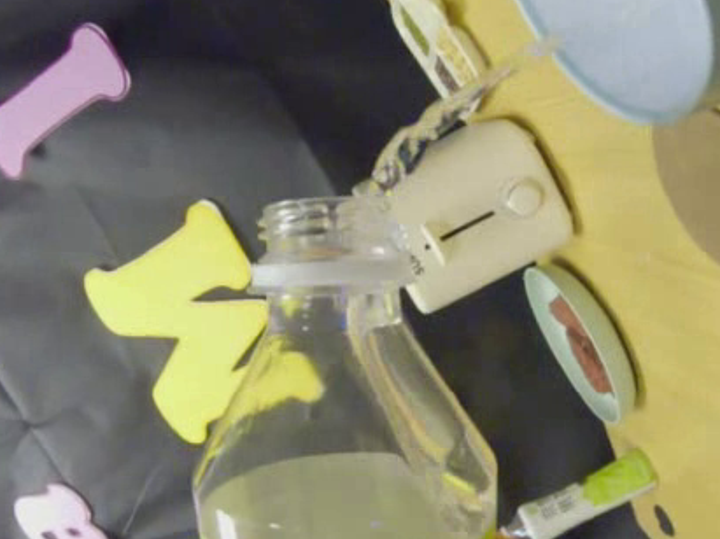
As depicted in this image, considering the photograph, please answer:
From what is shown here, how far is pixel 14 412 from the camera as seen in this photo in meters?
0.868

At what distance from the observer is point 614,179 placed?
39.6cm

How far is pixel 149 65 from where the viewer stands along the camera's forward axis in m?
0.730

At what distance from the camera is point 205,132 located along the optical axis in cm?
74.9

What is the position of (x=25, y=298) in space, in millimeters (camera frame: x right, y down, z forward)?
(-560, 47, 827)

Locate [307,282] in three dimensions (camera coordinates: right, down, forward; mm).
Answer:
(-9, 3, 97)

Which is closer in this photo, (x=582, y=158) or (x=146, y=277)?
(x=582, y=158)

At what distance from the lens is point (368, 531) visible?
0.273 ft

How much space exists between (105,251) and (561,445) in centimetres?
79.1

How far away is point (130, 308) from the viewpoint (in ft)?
2.757

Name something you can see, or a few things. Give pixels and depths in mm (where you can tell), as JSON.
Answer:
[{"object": "uncapped clear bottle", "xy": [349, 489]}, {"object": "cream hand mixer", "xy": [472, 216], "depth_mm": 438}, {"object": "green white tube", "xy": [589, 497], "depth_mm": 559}]

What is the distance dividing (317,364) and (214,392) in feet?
2.726

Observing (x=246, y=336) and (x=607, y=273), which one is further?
(x=246, y=336)

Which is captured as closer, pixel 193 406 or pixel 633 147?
pixel 633 147

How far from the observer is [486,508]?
0.306 ft

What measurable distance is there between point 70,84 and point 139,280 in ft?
1.235

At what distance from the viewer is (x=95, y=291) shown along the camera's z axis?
2.751 feet

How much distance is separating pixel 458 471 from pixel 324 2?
0.751 metres
